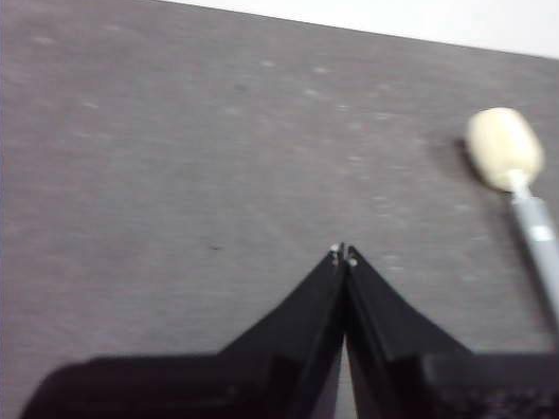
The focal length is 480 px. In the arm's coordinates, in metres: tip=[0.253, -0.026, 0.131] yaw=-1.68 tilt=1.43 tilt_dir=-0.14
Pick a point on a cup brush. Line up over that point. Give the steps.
Cup brush: pixel (532, 223)
Where the gripper would land: below the picture
Offset right in the picture ~ 0.163 m
Offset up in the picture ~ 0.189 m
Picture right, in the arm's axes = (cos(yaw), sin(yaw)) = (cos(-1.68), sin(-1.68)) = (-0.109, -0.994)
Picture up, in the arm's axes = (-sin(yaw), cos(yaw)) = (0.994, -0.109)
Move = offset right * picture right + offset up * picture up = 0.163 * (-0.109, -0.994) + 0.189 * (0.994, -0.109) = (0.170, -0.183) m
New position = tip + move = (0.253, -0.026) + (0.170, -0.183) = (0.423, -0.209) m
Length of the move = sqrt(0.170**2 + (-0.183)**2) = 0.250 m
Lined up before moving (within 0.02 m)? 0.250 >= 0.02, so no
